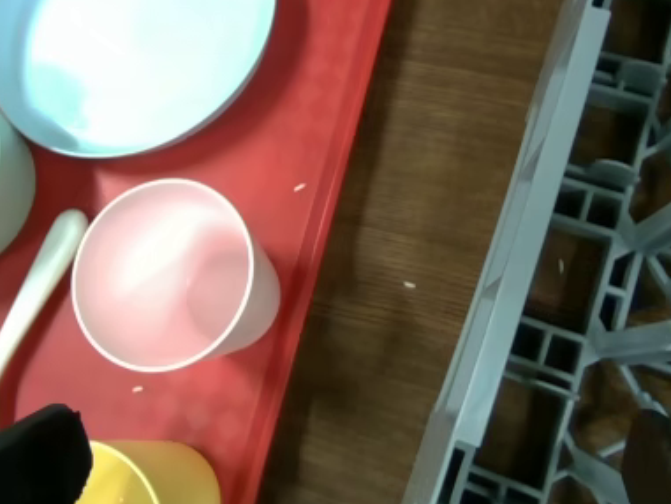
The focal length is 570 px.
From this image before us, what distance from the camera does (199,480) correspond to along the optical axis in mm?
268

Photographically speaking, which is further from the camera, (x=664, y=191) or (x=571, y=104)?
(x=664, y=191)

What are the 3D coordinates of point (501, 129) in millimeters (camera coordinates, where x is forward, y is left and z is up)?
(302, -89, 66)

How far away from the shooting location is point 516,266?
0.187 m

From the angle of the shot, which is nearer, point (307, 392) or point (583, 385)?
point (583, 385)

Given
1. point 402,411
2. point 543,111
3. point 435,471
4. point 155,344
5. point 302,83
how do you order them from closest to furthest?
point 435,471 < point 543,111 < point 155,344 < point 402,411 < point 302,83

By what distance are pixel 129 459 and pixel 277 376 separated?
84 millimetres

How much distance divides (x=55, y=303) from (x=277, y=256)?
13.0 centimetres

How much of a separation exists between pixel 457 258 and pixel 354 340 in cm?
6.7

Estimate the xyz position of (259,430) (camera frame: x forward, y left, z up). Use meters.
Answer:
(0.285, 0.037, -0.087)

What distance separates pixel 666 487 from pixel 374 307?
0.706 feet

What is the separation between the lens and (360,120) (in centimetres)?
30.5

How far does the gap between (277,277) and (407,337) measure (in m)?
0.073

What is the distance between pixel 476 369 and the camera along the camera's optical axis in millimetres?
183

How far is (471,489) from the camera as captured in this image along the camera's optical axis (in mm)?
261

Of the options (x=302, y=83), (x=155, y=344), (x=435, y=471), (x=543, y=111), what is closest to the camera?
(x=435, y=471)

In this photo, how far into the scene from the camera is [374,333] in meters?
0.293

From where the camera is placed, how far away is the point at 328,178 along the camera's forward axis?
30.9 cm

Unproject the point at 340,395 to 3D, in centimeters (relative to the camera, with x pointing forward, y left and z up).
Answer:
(29.0, -0.3, -7.2)

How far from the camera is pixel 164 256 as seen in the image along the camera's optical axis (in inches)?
11.09

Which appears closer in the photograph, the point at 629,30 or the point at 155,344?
the point at 155,344

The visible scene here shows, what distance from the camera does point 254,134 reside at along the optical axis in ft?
1.061

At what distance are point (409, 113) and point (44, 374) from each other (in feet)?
0.806
